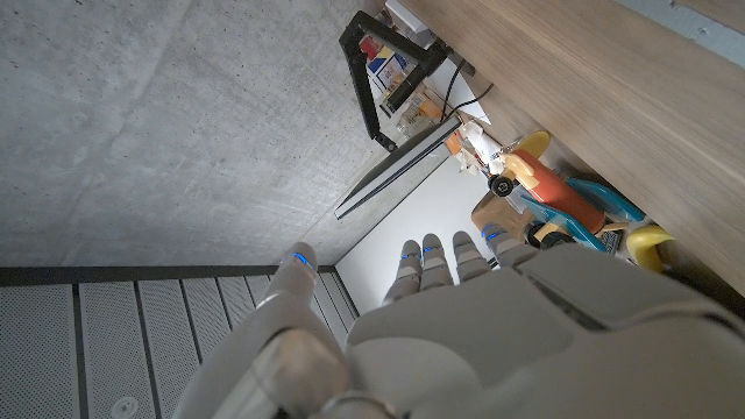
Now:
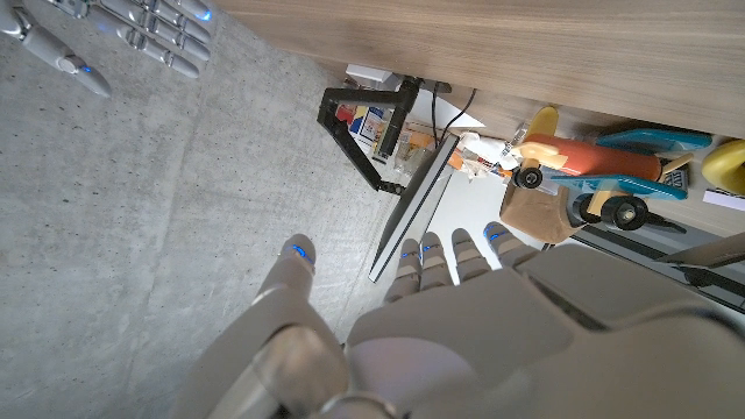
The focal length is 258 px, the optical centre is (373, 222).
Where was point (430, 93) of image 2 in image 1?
[454, 67]
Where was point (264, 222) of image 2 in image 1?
[253, 120]
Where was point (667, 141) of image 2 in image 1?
[616, 205]
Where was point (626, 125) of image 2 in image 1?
[593, 176]
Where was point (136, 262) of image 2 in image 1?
[108, 99]
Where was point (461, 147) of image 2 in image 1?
[464, 135]
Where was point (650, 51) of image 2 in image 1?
[624, 119]
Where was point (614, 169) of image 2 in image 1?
[569, 209]
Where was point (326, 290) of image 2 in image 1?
[292, 212]
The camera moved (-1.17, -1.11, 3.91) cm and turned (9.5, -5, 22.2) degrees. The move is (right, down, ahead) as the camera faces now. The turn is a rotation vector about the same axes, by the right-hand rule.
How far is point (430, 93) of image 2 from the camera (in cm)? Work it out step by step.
In image 1: (454, 67)
Lens distortion: small, but non-square pixels can throw off triangulation
Depth by eye ~ 72.0 cm
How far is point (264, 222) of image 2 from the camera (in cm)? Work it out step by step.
In image 1: (253, 120)
Lens distortion: small, but non-square pixels can throw off triangulation
Depth by eye ~ 112.3 cm
